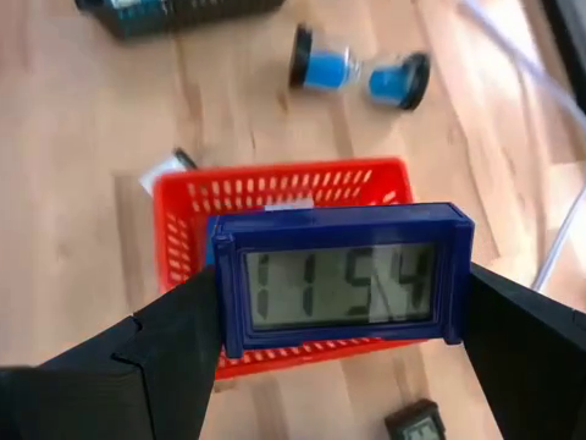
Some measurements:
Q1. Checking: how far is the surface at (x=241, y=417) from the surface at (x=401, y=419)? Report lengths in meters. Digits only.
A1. 0.107

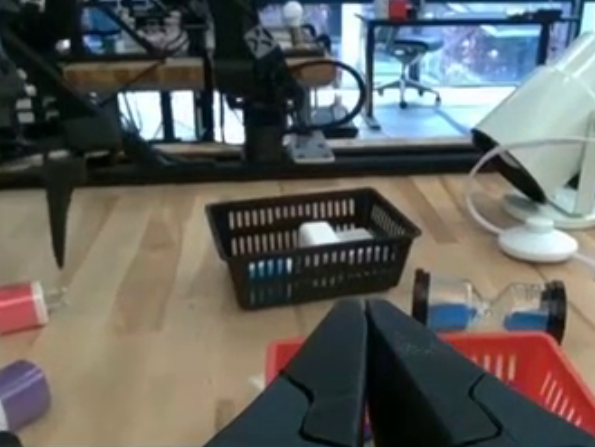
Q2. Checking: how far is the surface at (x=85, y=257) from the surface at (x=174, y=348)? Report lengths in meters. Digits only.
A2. 0.184

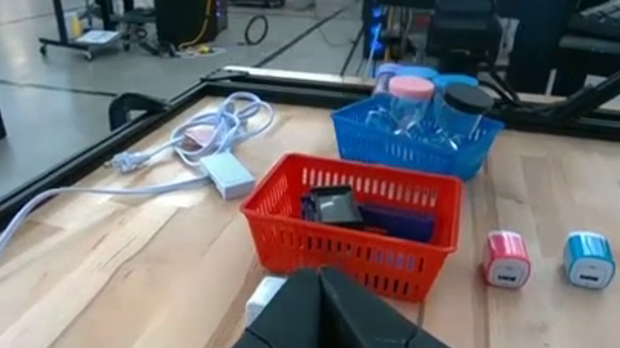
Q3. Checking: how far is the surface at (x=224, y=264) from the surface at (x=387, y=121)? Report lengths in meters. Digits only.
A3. 0.243

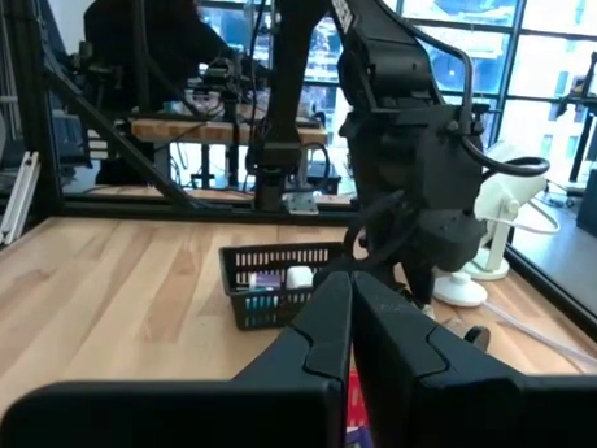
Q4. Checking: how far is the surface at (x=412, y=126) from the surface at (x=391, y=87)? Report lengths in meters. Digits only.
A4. 0.056

